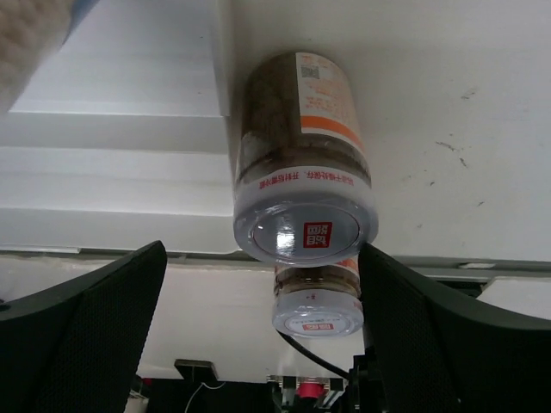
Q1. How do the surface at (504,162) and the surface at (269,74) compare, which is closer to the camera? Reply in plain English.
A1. Should be the surface at (269,74).

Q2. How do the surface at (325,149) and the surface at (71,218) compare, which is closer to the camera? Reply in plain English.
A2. Should be the surface at (325,149).

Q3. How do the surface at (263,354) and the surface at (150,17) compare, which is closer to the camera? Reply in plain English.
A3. Should be the surface at (150,17).

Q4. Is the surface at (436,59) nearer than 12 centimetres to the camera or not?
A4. No.

